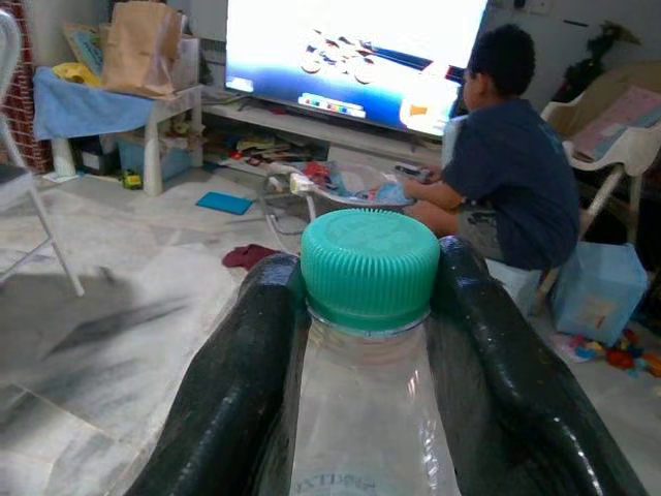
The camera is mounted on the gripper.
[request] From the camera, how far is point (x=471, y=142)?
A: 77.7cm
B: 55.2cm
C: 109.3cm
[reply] C
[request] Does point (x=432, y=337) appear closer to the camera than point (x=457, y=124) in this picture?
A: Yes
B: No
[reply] A
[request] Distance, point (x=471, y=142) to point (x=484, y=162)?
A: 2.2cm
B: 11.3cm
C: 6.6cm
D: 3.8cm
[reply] C
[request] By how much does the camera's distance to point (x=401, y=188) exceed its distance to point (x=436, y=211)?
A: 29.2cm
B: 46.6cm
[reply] A
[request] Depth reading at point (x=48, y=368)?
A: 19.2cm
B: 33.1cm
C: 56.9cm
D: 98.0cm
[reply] D
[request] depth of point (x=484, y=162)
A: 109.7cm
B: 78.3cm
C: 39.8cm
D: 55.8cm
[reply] A
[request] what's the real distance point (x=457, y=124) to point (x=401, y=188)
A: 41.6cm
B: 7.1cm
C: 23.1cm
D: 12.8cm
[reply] A
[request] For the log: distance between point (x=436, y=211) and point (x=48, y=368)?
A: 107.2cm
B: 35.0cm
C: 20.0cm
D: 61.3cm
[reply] A
